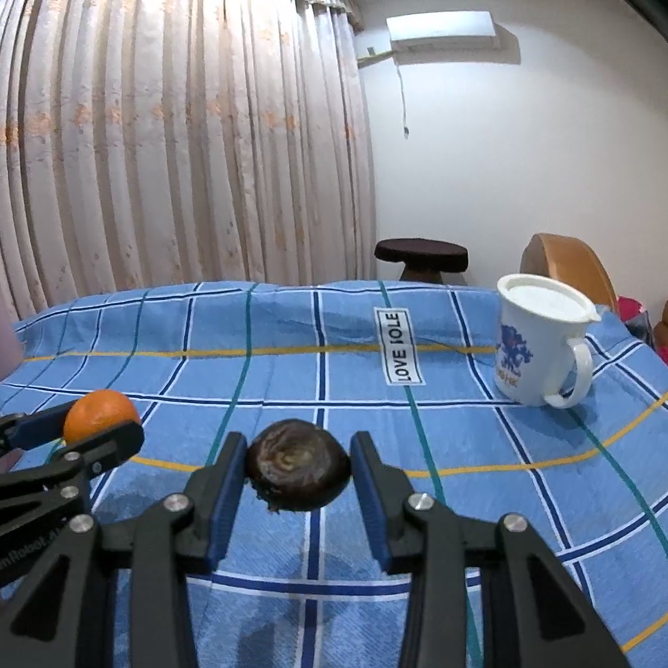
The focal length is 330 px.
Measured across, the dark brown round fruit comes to 36 mm.
